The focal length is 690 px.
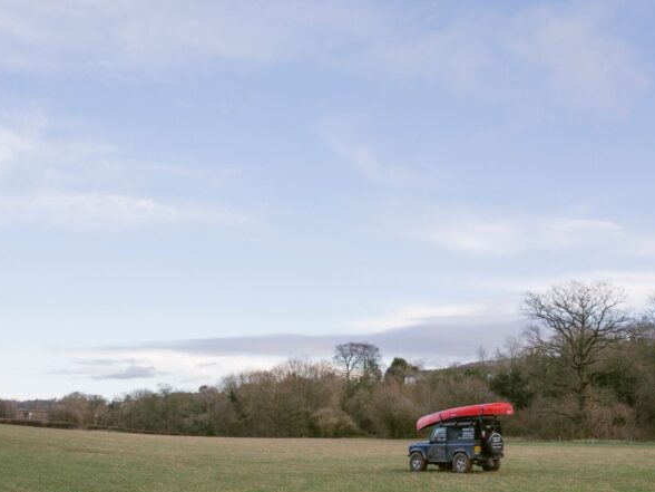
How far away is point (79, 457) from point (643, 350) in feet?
191

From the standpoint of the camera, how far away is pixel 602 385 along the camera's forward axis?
75.7m

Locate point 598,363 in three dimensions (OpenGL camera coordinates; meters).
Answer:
(28.72, -12.41, -73.94)

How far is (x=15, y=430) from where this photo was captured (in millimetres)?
59857

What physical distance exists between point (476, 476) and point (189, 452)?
23.4 meters

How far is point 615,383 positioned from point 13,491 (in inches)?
2712

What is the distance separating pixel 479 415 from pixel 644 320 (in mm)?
54991

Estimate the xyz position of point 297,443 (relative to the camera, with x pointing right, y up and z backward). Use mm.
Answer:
(-2786, -18536, -64977)

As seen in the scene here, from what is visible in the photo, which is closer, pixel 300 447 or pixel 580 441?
pixel 300 447

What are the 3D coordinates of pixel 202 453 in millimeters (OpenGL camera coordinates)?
(-7703, -12730, -42348)

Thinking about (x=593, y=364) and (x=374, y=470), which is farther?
(x=593, y=364)

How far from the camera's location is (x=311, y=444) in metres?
61.3

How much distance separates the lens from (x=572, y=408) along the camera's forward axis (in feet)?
230

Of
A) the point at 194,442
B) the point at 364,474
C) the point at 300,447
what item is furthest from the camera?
the point at 194,442

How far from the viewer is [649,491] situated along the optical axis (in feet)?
64.5

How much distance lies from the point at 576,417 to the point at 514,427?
9310 millimetres

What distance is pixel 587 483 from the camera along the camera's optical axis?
22.2 metres

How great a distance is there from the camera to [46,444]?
4362 cm

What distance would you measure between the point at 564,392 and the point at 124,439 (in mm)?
44501

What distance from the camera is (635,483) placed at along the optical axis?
71.9 feet

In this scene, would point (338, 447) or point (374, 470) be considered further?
point (338, 447)

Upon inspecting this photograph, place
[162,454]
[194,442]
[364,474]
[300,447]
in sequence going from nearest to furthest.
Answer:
[364,474], [162,454], [300,447], [194,442]

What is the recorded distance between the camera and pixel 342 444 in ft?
204
